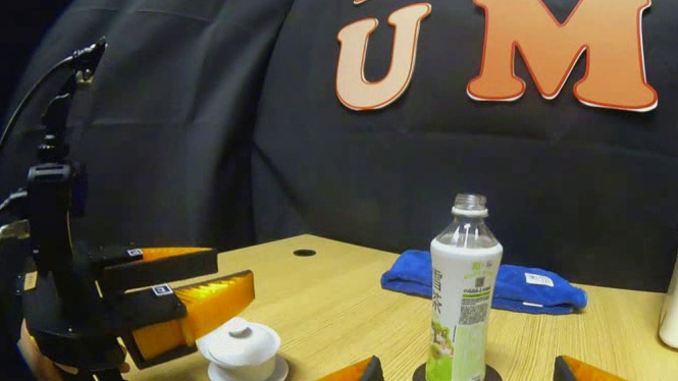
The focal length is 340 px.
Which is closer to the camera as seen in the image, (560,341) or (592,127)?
(560,341)

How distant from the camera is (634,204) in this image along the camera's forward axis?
287 mm

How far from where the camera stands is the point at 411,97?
532 millimetres

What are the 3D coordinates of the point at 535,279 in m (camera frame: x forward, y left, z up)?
(0.328, -0.234, -0.124)

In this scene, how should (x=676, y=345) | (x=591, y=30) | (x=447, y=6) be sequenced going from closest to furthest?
(x=676, y=345) < (x=591, y=30) < (x=447, y=6)

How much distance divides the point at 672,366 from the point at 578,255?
24.2cm

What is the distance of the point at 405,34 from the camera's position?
1.826 ft

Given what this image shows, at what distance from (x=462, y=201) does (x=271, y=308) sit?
0.28 m

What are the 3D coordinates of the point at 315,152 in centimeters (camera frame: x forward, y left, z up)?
(72.1, 5.5, 9.5)

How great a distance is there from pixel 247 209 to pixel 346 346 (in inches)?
27.15

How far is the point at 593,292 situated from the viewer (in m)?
0.31

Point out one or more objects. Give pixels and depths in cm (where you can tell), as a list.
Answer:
- uncapped water bottle (462,297)
- white teacup (241,355): 20.0 cm

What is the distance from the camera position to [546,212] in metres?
0.38

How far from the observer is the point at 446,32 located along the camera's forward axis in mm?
491

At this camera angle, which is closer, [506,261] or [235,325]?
[235,325]

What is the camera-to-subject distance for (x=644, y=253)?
27.8 centimetres

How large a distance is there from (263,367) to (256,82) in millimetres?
863

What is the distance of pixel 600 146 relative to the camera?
0.32m
